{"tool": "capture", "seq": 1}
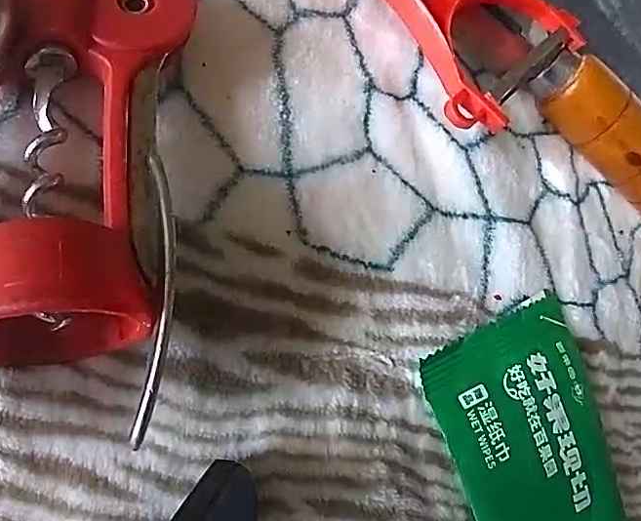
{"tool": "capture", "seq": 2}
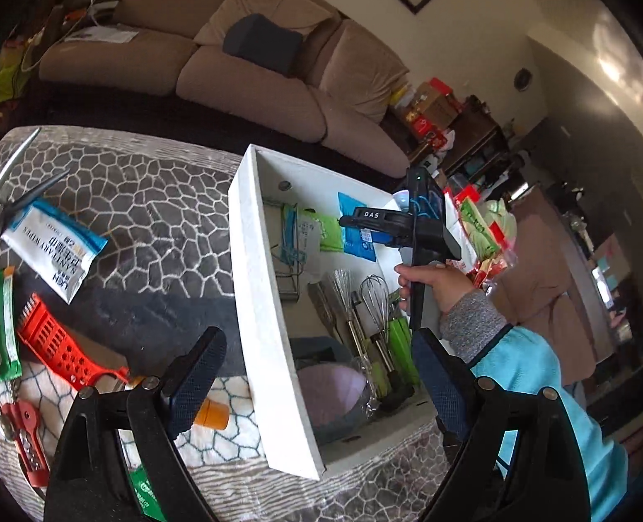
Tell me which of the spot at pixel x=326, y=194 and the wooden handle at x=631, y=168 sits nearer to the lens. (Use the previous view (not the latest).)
spot at pixel x=326, y=194

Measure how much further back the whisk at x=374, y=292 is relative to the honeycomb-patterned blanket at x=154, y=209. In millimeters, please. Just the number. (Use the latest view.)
175

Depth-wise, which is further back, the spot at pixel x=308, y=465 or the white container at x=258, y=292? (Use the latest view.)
white container at x=258, y=292

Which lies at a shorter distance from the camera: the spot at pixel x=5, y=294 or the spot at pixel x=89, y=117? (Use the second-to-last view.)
spot at pixel x=5, y=294

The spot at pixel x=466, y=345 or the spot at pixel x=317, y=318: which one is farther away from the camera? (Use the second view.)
spot at pixel x=317, y=318

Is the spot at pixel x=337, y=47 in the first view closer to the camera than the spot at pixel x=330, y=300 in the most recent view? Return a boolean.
true

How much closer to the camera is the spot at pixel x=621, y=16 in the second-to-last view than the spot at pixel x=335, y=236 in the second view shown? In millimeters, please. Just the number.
241

